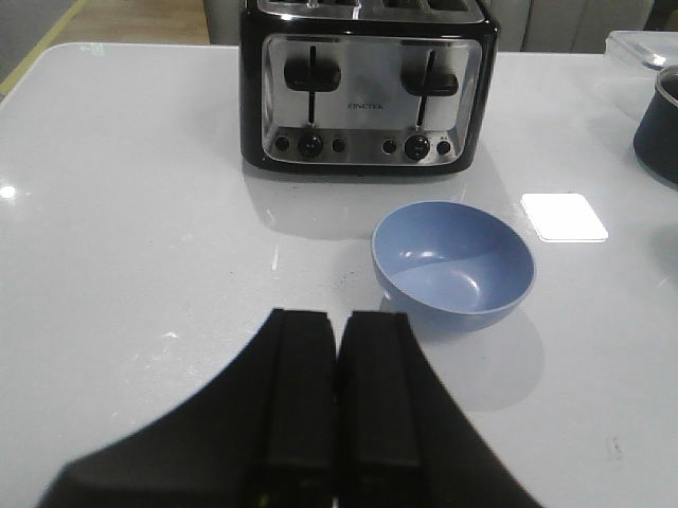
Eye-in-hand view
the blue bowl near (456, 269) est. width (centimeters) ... 13
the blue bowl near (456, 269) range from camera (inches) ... 19
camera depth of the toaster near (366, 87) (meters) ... 0.52
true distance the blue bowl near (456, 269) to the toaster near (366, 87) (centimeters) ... 20
